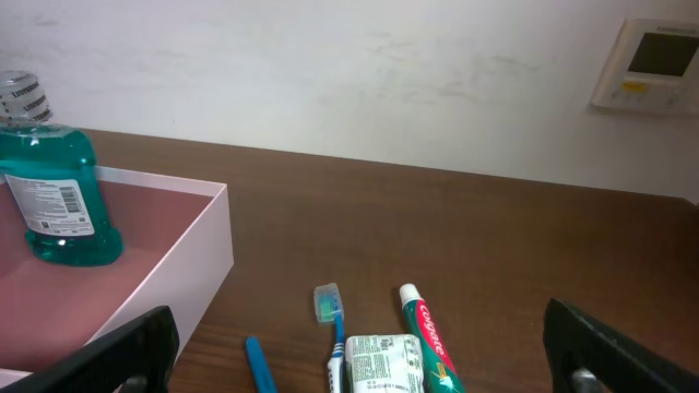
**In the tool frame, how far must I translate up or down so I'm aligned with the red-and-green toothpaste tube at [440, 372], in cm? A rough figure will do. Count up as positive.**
-15

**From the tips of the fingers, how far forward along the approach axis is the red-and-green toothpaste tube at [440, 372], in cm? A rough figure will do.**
11

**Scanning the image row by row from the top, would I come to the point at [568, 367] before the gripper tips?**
no

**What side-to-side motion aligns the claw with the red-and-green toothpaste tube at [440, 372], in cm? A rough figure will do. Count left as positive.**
-7

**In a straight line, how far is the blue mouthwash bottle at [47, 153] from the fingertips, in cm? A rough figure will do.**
30

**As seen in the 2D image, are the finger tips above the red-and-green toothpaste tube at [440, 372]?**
yes

